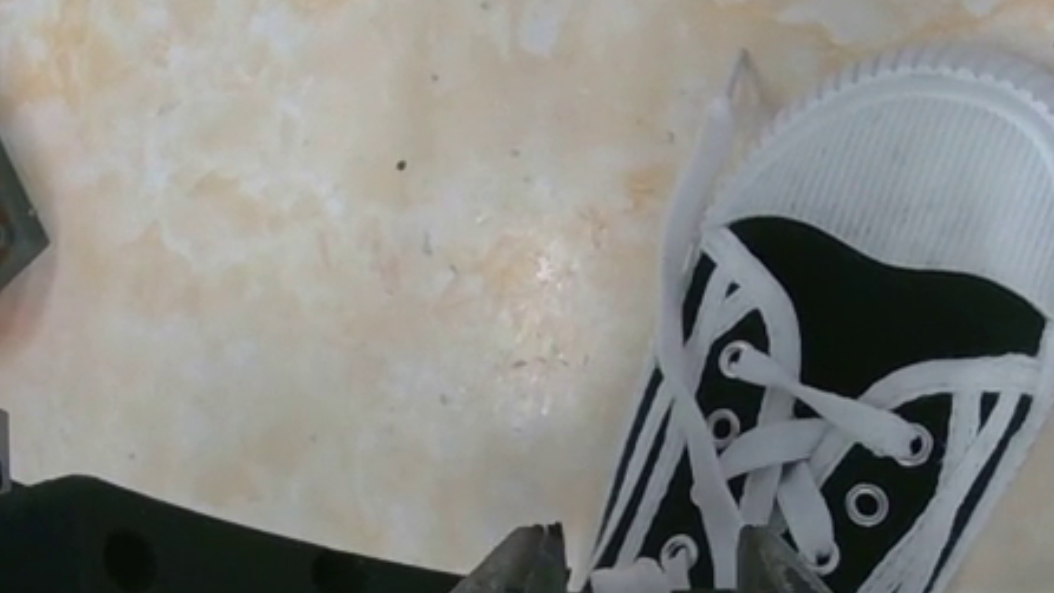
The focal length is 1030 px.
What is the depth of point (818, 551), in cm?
21.0
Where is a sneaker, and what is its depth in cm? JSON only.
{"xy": [882, 265], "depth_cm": 21.8}
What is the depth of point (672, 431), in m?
0.23
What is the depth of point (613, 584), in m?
0.17
